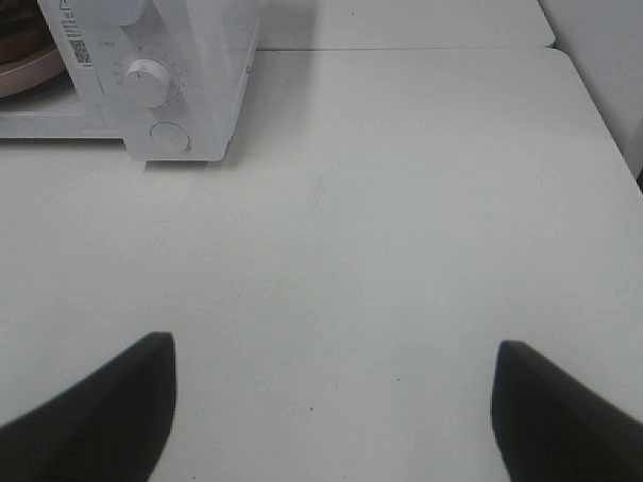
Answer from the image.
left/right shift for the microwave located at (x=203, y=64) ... left 10.9 cm
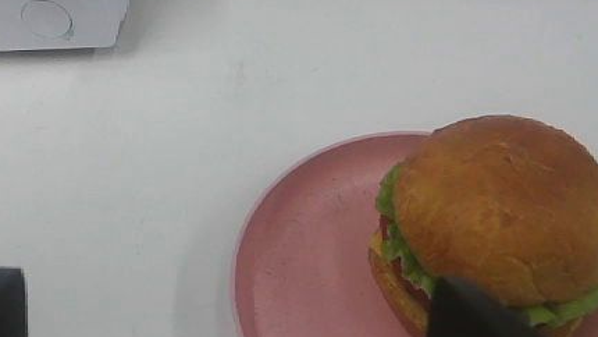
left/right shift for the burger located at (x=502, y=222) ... right 12.2 cm
